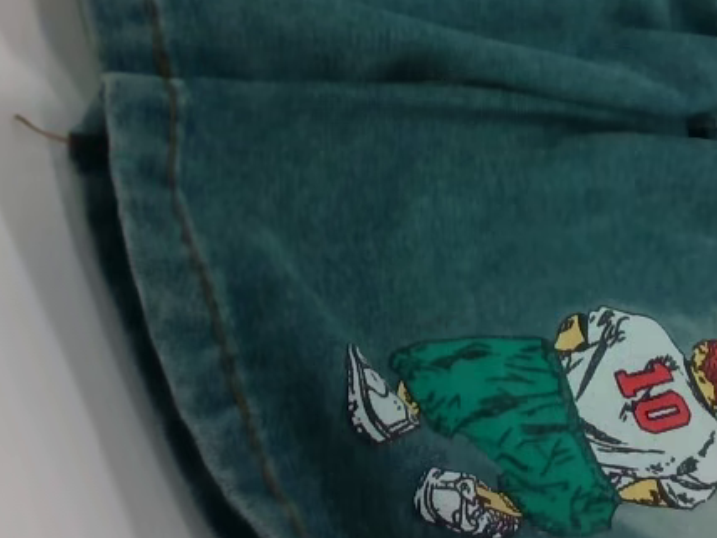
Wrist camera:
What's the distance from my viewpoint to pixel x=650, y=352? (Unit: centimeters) 28.9 centimeters
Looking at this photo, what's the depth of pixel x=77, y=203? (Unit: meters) 0.219 meters
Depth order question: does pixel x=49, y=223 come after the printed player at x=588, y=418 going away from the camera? No
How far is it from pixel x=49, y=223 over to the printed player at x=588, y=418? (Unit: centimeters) 14.1 centimeters
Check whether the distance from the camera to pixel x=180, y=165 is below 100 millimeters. No
